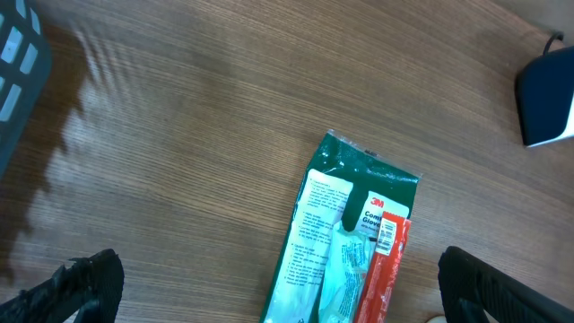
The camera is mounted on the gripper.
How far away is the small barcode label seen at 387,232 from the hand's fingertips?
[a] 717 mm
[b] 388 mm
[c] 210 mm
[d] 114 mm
c
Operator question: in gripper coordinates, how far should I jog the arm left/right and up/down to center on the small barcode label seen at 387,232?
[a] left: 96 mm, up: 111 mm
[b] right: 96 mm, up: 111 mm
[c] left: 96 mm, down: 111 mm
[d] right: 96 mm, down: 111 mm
d
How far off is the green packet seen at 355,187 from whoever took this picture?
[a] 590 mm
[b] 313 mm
b
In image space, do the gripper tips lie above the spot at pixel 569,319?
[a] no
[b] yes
b
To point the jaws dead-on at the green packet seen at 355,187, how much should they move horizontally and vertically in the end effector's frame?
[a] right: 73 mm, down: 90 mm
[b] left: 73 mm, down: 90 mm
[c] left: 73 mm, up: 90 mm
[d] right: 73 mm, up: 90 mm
a
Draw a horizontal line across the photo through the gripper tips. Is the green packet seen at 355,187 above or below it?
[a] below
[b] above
b
